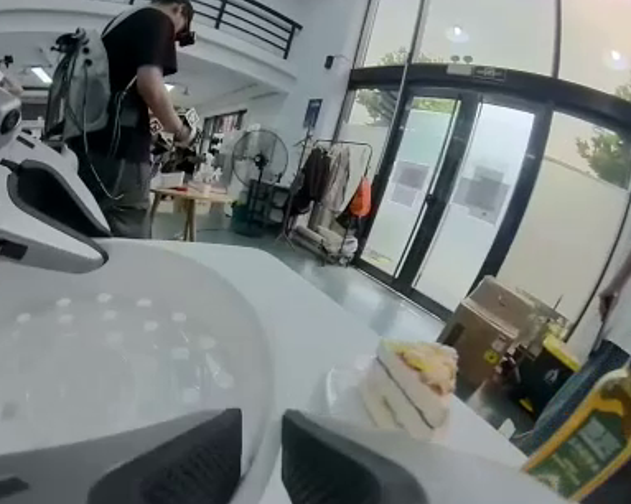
> Determine whether the surface at x=472, y=300 or the surface at x=481, y=195 is closer to the camera.
surface at x=472, y=300
> Tell me how far into the scene the surface at x=210, y=61 sits, measured from the camera. (in meters) Digits only.
3.05
> Does the camera see the surface at x=409, y=158 at a greater distance than the surface at x=480, y=382?
Yes
> Depth check: which is nearer the camera, the surface at x=473, y=297 or the surface at x=343, y=182?
surface at x=473, y=297
> What is the distance between the surface at x=473, y=297 and the surface at x=480, y=382, measured point to point (meters)? Digits only.
0.69
